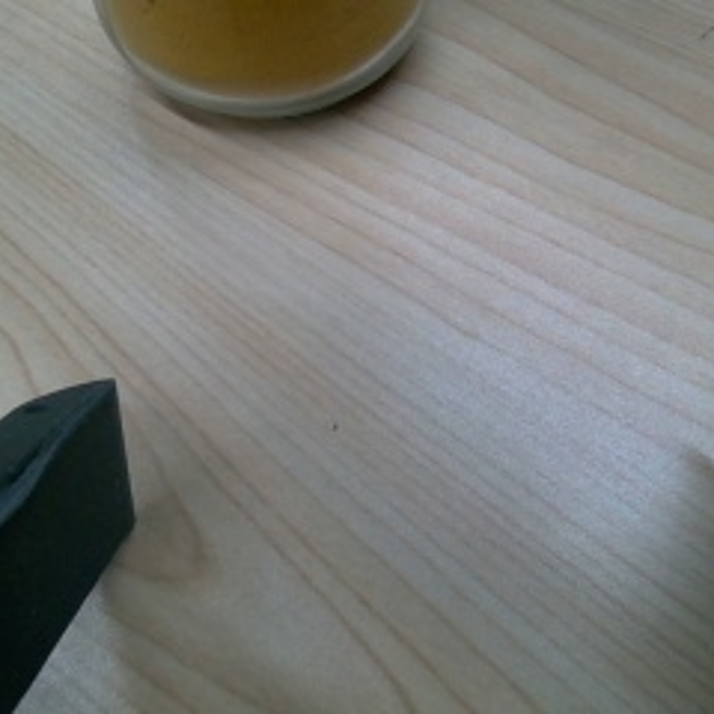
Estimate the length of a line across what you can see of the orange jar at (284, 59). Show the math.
Physical size ≈ 4.9 cm
Edges: (126, 59), (397, 59)
Size in the image = 397 − 126 = 271 px
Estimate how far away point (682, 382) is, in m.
0.101
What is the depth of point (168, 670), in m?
0.084
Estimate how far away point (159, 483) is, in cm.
9.5
